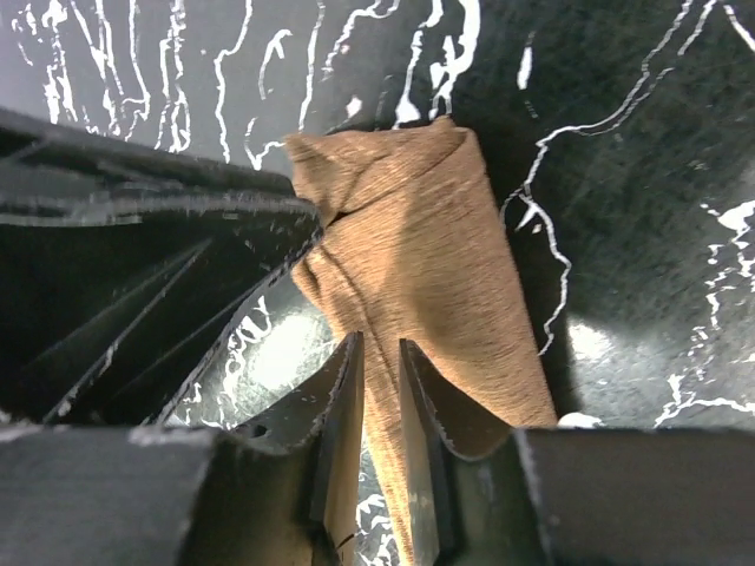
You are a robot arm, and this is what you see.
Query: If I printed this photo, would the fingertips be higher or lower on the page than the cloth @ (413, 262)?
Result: lower
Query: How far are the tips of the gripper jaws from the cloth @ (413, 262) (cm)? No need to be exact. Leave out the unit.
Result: 3
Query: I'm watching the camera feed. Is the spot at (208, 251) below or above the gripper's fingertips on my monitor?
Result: above
